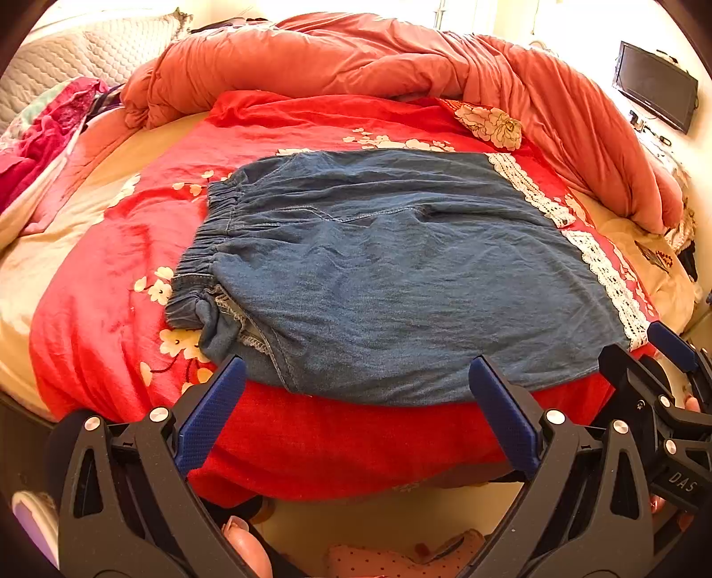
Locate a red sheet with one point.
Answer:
(111, 275)

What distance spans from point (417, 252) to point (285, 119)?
43.9cm

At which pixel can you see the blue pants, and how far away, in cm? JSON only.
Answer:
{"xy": [401, 275], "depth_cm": 21.1}

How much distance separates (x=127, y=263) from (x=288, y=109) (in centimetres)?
45.4

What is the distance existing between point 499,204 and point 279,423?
0.368 m

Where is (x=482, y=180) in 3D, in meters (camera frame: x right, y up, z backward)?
(0.200, 0.164, -0.378)

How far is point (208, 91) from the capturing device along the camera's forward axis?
504 millimetres

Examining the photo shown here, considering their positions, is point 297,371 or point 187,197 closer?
point 297,371

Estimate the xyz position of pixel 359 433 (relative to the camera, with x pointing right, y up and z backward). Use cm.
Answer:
(0.3, -9.2, -15.2)

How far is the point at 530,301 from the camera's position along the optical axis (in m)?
0.207

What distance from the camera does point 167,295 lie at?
7.02 inches

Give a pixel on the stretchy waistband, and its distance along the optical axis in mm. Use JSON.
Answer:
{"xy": [209, 235], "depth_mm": 216}

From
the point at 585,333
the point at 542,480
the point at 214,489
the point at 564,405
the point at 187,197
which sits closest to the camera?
the point at 542,480

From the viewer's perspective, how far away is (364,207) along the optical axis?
275mm

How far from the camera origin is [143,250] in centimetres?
21.2

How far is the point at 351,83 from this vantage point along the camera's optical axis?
508mm

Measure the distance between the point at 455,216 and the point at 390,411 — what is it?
222 mm

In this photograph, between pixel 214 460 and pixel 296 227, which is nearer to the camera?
pixel 214 460

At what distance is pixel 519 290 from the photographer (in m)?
0.216

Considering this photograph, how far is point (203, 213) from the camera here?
265 millimetres
